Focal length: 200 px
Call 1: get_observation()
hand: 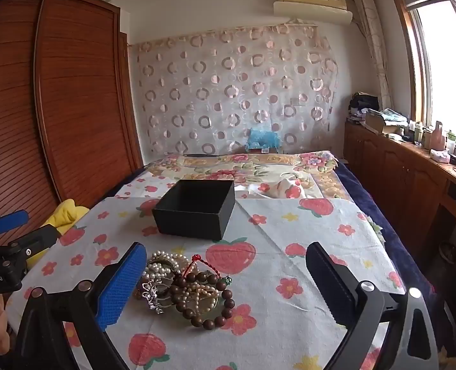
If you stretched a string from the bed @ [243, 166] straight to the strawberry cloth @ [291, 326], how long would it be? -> About 120.9 cm.
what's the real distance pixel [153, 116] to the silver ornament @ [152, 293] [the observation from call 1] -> About 226.5 cm.
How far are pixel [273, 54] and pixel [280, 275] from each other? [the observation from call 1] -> About 210.0 cm.
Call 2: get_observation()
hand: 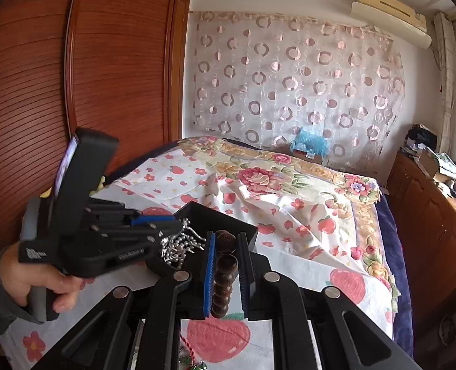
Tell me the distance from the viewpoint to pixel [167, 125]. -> About 129.5 cm.
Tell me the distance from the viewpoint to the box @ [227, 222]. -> About 30.3 cm.
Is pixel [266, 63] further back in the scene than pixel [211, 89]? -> Nope.
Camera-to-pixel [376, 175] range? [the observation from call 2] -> About 162.3 cm.
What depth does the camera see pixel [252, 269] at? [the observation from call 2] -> About 8.1 cm.
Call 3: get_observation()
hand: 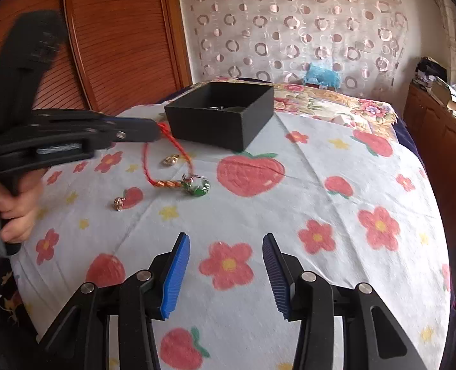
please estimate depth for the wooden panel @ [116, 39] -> About 68.3 cm.
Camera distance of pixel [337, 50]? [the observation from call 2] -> About 128.7 cm.
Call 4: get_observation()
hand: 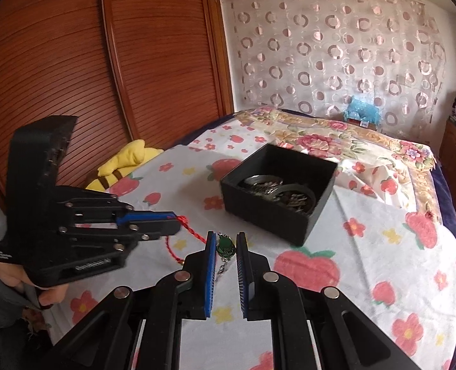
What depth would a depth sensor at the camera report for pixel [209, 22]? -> About 94.5 cm.
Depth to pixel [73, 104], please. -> About 57.3 cm.
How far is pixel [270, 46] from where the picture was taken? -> About 162.5 cm.
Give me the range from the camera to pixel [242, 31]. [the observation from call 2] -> About 153.2 cm.
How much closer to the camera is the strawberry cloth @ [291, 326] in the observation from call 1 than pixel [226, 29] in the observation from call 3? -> 141.7 cm.
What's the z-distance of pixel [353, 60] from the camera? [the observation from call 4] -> About 125.9 cm.
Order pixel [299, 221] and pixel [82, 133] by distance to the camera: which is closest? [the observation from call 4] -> Pixel [299, 221].
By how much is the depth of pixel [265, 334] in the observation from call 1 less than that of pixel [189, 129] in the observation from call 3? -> 9.8 cm.
